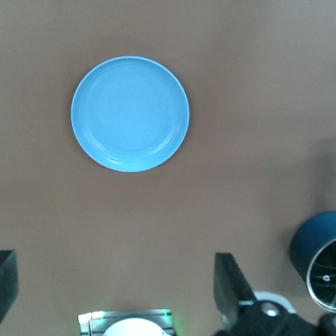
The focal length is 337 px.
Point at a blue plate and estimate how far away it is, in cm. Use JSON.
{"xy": [130, 115], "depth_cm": 58.6}
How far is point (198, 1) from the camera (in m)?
0.543
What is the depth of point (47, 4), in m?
0.538
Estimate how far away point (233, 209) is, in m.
0.645
